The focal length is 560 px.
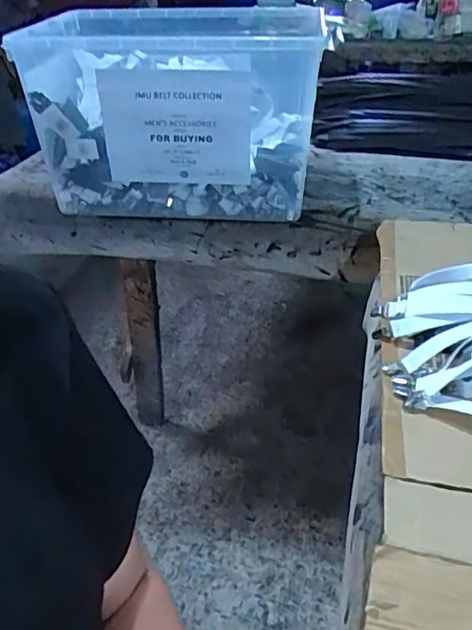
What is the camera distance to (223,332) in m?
2.090

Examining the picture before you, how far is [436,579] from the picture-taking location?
1.682 ft

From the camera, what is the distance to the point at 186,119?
3.268 feet

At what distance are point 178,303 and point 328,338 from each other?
64.1cm

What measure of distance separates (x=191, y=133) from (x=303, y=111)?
11.72 inches

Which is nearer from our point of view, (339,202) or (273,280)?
(339,202)

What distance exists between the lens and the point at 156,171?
3.531 ft

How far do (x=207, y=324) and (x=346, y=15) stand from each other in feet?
5.232

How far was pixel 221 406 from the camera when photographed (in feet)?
5.859

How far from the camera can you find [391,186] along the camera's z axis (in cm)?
126.6

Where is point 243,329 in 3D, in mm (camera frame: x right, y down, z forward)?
(28, 52, 2111)

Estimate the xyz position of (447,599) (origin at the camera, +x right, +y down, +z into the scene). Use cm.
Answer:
(18.5, 24.8, 49.7)

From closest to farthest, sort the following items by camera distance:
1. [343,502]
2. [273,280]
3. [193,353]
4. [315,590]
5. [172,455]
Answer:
[315,590], [343,502], [172,455], [193,353], [273,280]

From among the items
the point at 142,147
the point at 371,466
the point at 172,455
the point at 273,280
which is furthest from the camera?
the point at 273,280

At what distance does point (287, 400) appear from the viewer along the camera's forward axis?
6.193 feet

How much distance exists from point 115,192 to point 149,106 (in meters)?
0.201

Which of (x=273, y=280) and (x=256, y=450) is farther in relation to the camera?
(x=273, y=280)

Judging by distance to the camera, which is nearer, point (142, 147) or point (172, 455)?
point (142, 147)

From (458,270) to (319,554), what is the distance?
85.5cm

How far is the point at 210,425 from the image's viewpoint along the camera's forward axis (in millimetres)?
1726

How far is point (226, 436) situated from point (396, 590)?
1.205m

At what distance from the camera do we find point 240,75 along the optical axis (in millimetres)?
958

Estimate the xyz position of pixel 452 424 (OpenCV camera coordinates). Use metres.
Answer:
(0.257, 0.130, 0.670)
